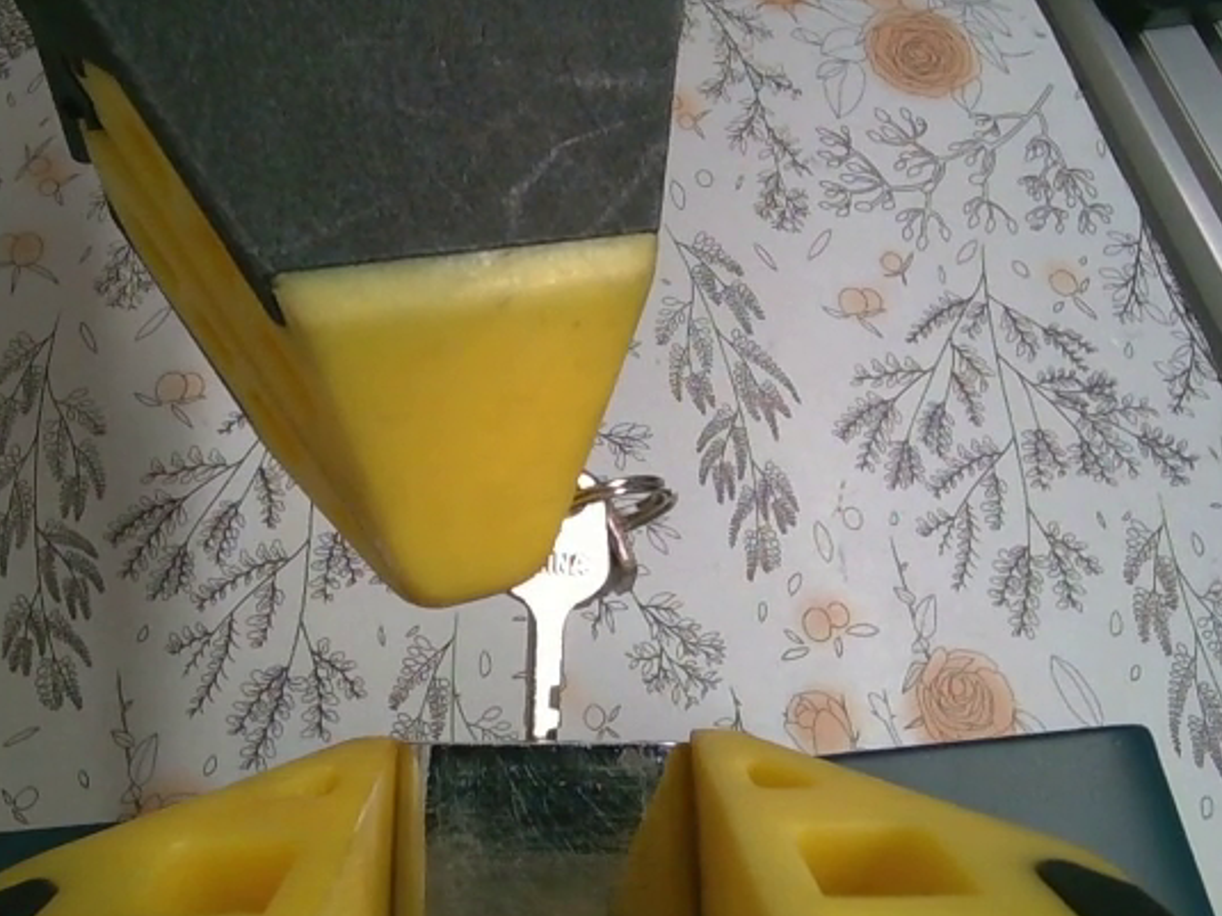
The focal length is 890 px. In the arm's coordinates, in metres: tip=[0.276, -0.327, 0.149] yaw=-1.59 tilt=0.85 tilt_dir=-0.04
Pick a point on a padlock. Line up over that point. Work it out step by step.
Padlock: at (531, 871)
Spot straight below the gripper: (543, 774)
Offset right in the image ≈ -0.001 m
Offset up in the image ≈ -0.009 m
Image right, in the arm's axes = (cos(yaw), sin(yaw)) = (cos(-1.59), sin(-1.59)) = (-0.019, -1.000)
Image up, in the arm's axes = (-sin(yaw), cos(yaw)) = (1.000, -0.019)
Move = offset right × image right + offset up × image up = -0.001 × (-0.019, -1.000) + (-0.009) × (1.000, -0.019) = (-0.009, 0.001) m
Goal = tip + move = (0.276, -0.327) + (-0.009, 0.001) = (0.267, -0.326) m
Length of the move = √((-0.009)² + 0.001²) = 0.009 m
Lined up to begin with (within 0.02 m)? 0.009 < 0.02, so yes
